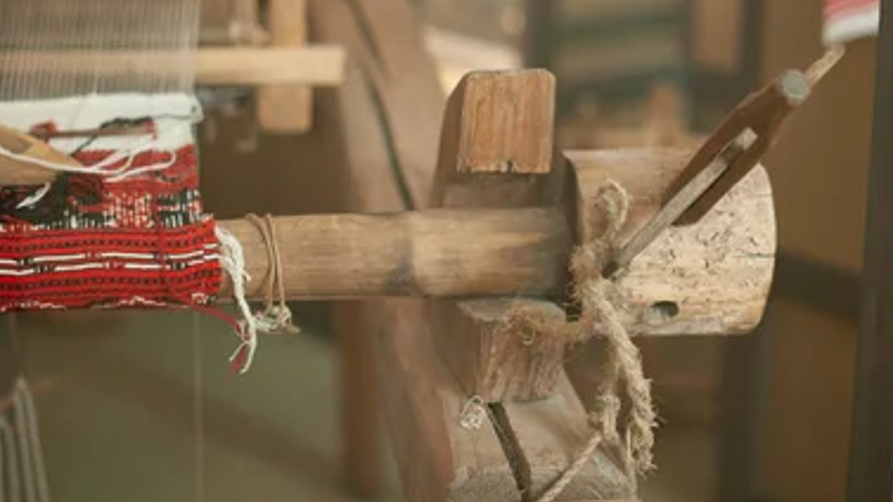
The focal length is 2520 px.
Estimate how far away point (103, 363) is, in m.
2.021
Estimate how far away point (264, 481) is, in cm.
202.9
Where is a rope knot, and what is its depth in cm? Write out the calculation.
Pixel: (619, 346)
Opposite edges: (598, 190), (633, 488)
Size in pixels = sqrt((633 - 598)^2 + (488 - 190)^2) = 300 px
Actual size ≈ 23.3 cm
Depth = focal length * actual size / size in pixels = 2520 * 23.3 / 300 = 195.7 cm
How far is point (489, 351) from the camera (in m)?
1.999
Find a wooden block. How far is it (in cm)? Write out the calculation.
Pixel: (491, 178)
Opposite edges: (496, 401), (498, 72)
Size in pixels = sqrt((498 - 496)^2 + (401 - 72)^2) = 329 px
Actual size ≈ 26.4 cm
Depth = focal length * actual size / size in pixels = 2520 * 26.4 / 329 = 202.2 cm
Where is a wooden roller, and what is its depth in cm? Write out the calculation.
Pixel: (538, 249)
Opposite edges: (245, 249), (771, 245)
Size in pixels = sqrt((771 - 245)^2 + (249 - 245)^2) = 526 px
Actual size ≈ 42.1 cm
Depth = focal length * actual size / size in pixels = 2520 * 42.1 / 526 = 201.7 cm
